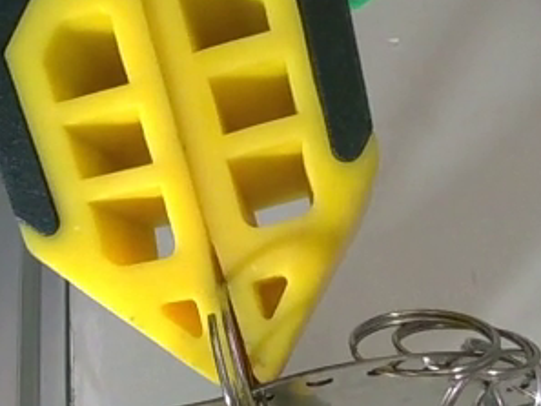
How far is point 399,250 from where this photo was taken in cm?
29.8

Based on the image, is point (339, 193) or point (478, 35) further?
point (478, 35)

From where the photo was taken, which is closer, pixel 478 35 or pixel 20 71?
pixel 20 71

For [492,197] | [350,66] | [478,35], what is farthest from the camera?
[478,35]

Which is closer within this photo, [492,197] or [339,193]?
[339,193]

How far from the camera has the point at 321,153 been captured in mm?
97

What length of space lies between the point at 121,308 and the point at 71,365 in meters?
0.202

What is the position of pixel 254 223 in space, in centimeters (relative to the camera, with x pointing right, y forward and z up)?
(-0.2, 10.3, -0.3)

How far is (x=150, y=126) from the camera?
0.096 m

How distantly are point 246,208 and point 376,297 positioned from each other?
0.196 m

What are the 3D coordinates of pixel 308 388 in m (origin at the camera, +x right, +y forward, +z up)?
(0.015, 0.276, -0.072)

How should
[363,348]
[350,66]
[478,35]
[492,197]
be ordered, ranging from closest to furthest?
[350,66], [363,348], [492,197], [478,35]

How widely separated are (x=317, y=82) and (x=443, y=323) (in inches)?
8.07

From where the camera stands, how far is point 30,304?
0.302 meters

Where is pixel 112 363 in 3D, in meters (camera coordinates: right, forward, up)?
(-0.064, 0.286, -0.065)

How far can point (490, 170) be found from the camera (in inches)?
12.32

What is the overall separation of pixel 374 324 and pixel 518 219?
0.076 meters

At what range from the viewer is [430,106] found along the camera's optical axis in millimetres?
332

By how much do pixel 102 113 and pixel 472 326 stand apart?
21.5 centimetres

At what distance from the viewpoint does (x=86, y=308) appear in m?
0.299

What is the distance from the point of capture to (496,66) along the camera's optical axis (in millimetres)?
341

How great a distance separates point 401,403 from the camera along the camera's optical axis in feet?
0.892

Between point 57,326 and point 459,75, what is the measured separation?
214 mm
